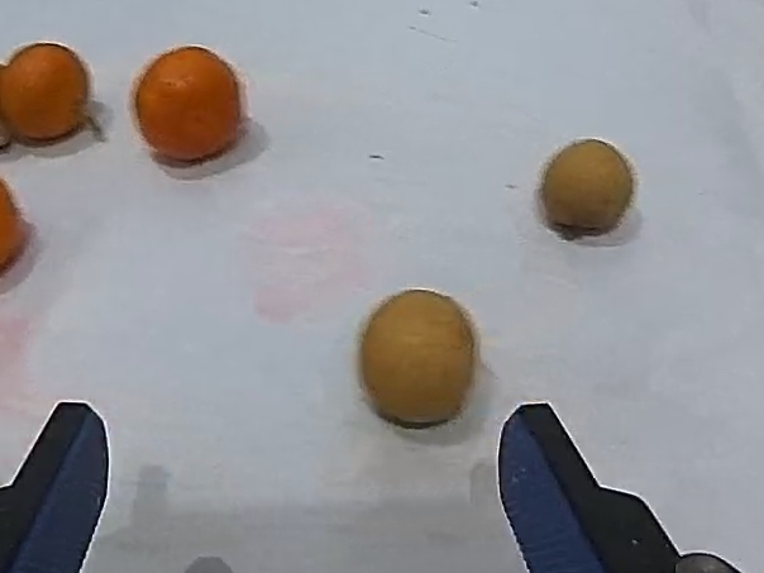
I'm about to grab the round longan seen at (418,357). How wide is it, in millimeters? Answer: 25 millimeters
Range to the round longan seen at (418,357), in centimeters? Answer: 15.1 centimeters
